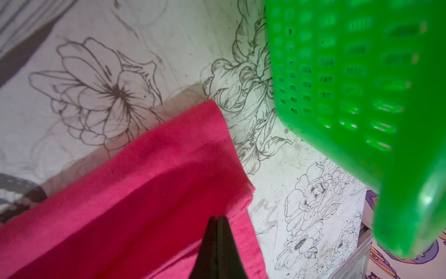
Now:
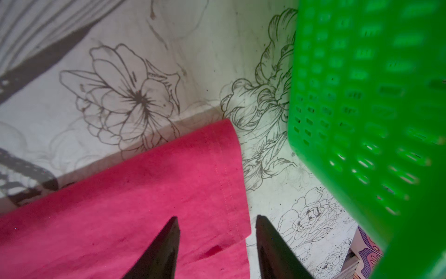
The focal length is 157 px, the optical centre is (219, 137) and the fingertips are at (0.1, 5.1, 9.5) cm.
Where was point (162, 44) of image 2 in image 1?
[131, 33]
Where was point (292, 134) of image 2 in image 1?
[280, 107]
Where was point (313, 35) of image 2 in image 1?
[281, 1]
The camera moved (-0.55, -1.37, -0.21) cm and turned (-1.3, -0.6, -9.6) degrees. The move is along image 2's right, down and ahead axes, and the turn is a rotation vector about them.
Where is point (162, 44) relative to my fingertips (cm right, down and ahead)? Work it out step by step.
Same point in image 1: (131, 33)
Lens distortion: small
Corrected for the turn = (131, 33) rotated by (1.3, 0.6, 9.6) degrees = (151, 15)
Parallax in y = 15 - 44 = -29 px
Pixels from centre = 15 - 137 = -122 px
Depth = (focal length * move down - pixels from centre * move ahead) / parallax = (157 * (-1.37) - (-122) * (-0.21)) / (-29) = (-215.09 - 25.62) / (-29) = -240.71 / (-29) = 8.3 cm
Right of the camera ≈ -3.0 cm
Down from the camera ≈ -4.6 cm
From the fingertips = (right, down, depth) - fingertips = (-3.0, -4.6, 8.3) - (0.1, 5.1, 9.5) = (-3.1, -9.7, -1.2) cm
Between the fingers? no
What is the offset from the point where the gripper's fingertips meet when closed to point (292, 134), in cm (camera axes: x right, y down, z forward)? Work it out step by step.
Same point in image 1: (280, 107)
Lens distortion: small, but non-square pixels can throw off triangulation
Depth by eye ≈ 12.4 cm
Right of the camera = (x - centre x) * depth / focal length = (292 - 219) * 12.4 / 157 = 5.8 cm
Down from the camera = (y - centre y) * depth / focal length = (134 - 137) * 12.4 / 157 = -0.2 cm
From the fingertips = (right, down, depth) - fingertips = (5.8, -0.2, 12.4) - (0.1, 5.1, 9.5) = (5.7, -5.3, 2.9) cm
Between the fingers? no
